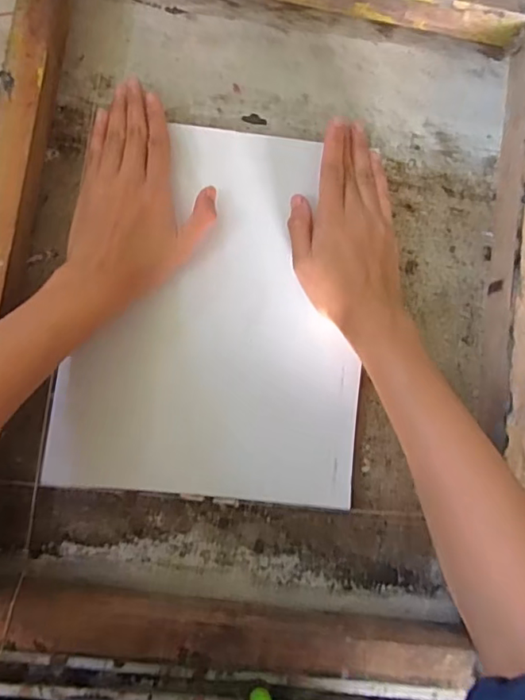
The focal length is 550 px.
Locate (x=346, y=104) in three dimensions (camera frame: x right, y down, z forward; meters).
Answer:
(0.067, -0.200, 0.432)

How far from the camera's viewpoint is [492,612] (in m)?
0.308

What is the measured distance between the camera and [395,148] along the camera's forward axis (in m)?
0.439

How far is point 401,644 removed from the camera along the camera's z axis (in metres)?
0.377

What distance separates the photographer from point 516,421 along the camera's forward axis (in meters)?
0.392

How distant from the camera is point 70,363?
38.5 cm

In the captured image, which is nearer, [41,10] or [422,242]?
[41,10]

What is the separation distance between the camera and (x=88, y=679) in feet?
1.221

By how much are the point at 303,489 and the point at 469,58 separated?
1.239 ft

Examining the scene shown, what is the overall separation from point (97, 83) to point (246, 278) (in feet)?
0.623

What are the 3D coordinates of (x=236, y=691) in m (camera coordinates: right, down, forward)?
(-0.018, 0.220, 0.376)

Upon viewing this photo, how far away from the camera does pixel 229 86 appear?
16.49 inches

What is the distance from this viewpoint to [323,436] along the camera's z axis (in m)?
0.411

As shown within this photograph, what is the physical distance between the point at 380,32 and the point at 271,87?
106mm

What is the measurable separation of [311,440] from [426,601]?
0.146 m

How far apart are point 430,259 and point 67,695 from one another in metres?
0.396

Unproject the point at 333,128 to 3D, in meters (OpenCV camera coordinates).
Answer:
(0.051, -0.165, 0.396)

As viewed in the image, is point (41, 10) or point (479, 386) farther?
point (479, 386)

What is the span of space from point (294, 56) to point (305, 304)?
20.2cm

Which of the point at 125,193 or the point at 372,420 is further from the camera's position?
the point at 372,420

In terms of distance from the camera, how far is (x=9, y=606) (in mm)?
343
